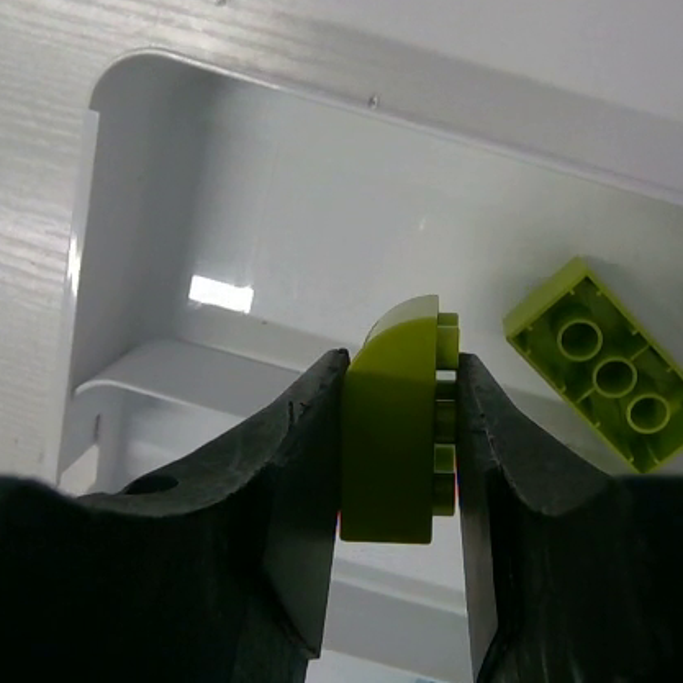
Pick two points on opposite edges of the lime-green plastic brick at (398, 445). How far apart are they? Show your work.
True size ≈ 5.1 cm
Endpoints: (396, 542), (401, 303)
Size in pixels = √((401 − 396)² + (542 − 303)²) = 239 px
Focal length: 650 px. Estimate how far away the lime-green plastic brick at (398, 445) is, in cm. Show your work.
Depth = focal length × true size ÷ size in pixels = 650 × 5.1 ÷ 239 = 13.9 cm
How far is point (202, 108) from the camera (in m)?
0.199
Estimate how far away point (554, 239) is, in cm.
20.3
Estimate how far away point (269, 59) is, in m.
0.197
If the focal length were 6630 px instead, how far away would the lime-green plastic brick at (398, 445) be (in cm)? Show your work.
Depth = focal length × true size ÷ size in pixels = 6630 × 5.1 ÷ 239 = 141.5 cm
